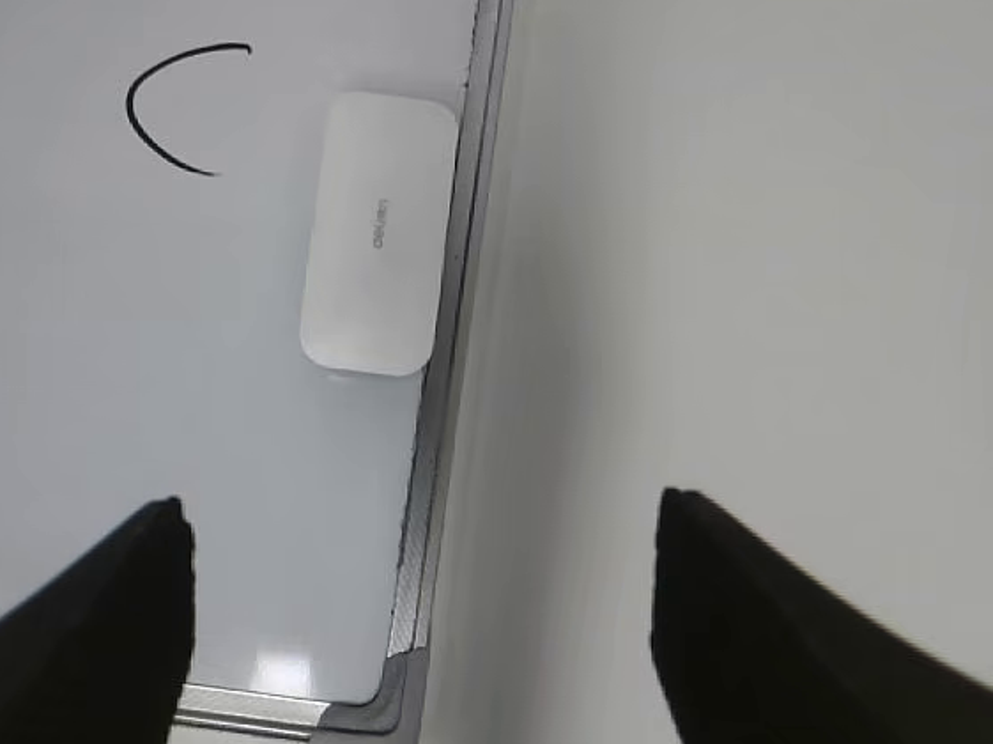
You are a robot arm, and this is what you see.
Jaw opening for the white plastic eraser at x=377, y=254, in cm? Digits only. 6.4
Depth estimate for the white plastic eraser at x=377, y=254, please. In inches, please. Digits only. 16.6
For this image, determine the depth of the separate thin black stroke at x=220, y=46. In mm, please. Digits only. 447
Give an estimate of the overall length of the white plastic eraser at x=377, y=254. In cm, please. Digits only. 14.1
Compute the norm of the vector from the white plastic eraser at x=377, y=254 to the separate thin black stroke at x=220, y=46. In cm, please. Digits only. 13.9
